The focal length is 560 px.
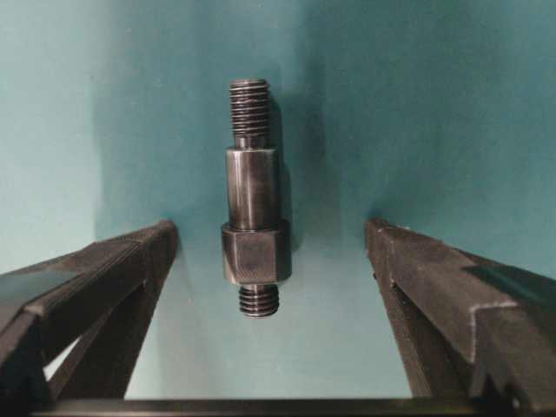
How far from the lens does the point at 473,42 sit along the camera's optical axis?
14.7 centimetres

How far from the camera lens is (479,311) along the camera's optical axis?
0.09 metres

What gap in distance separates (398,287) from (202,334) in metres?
0.07

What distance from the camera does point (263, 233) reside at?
14.4cm

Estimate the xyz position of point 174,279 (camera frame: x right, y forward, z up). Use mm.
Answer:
(-29, 165, -18)

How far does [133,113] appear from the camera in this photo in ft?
0.49

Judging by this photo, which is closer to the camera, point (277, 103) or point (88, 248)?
point (88, 248)

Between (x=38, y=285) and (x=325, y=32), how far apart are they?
0.09 meters

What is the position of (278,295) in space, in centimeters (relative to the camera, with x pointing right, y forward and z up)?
(0.1, 15.8, -2.2)

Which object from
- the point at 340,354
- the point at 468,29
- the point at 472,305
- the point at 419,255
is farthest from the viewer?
the point at 340,354

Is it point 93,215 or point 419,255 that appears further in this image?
point 93,215

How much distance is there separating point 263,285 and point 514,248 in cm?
7.4

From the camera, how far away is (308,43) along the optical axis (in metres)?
0.15

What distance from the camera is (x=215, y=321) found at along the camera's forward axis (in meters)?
0.17

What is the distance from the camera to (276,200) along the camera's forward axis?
14.8 cm

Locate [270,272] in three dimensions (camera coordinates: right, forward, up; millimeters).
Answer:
(-1, 147, -15)

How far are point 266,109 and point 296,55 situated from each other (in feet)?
0.06

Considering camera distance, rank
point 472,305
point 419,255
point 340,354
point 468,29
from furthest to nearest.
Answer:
point 340,354
point 468,29
point 419,255
point 472,305

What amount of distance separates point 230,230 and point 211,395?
6.2cm

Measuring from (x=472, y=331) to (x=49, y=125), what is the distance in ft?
0.39

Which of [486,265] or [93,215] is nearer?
[486,265]

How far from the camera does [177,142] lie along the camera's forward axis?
15.3 centimetres

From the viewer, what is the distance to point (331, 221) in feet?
0.53
